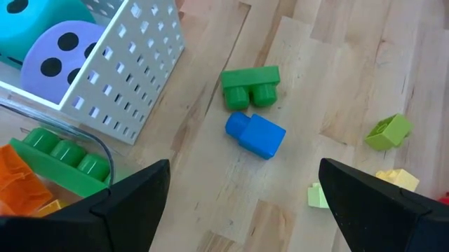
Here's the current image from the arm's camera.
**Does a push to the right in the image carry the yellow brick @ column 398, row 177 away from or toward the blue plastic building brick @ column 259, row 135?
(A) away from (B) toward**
A

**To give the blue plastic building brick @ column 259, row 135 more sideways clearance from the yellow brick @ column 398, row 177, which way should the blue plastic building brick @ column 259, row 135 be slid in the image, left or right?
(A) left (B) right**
A

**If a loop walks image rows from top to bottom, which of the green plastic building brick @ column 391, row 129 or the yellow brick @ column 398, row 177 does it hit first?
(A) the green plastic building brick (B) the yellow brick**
A

